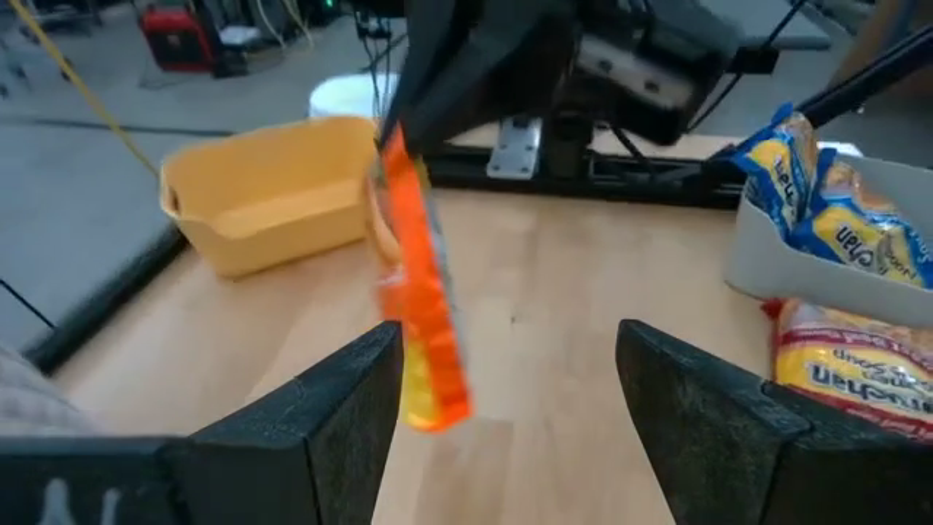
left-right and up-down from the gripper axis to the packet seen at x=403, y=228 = 33 mm to the left / 12 mm up
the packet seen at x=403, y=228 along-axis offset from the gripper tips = 61 mm
